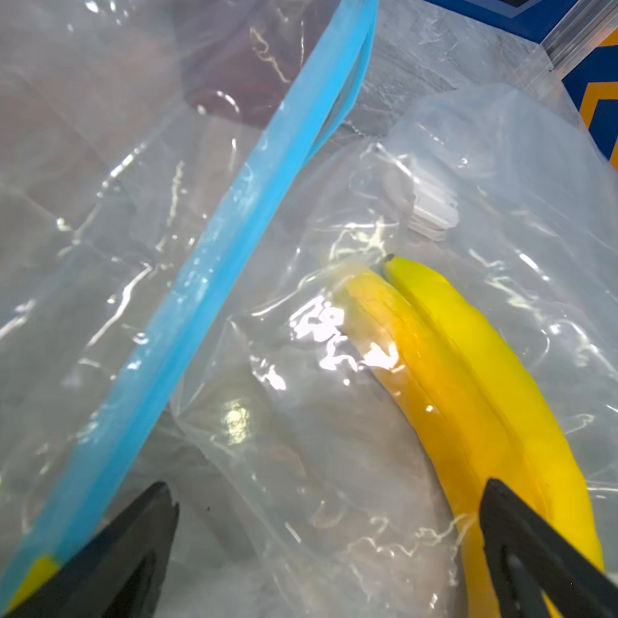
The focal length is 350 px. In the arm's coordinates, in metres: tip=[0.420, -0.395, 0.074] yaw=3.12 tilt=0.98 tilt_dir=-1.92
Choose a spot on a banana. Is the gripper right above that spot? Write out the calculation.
Banana: at (458, 382)
Spot straight below the gripper: (272, 491)
Error right in the picture: about 0.078 m
Error up in the picture: about 0.042 m
Picture right, in the arm's axes = (cos(yaw), sin(yaw)) = (cos(3.12), sin(3.12)) = (-1.000, 0.022)
Picture up, in the arm's axes = (-sin(yaw), cos(yaw)) = (-0.022, -1.000)
Move = error right * picture right + error up * picture up = 0.078 * (-1.000, 0.022) + 0.042 * (-0.022, -1.000) = (-0.079, -0.040) m
New position = tip + move = (0.420, -0.395) + (-0.079, -0.040) = (0.341, -0.435) m
Distance to move = sqrt((-0.079)^2 + (-0.040)^2) = 0.089 m
Lined up (within 0.02 m)? 0.089 >= 0.02, so no
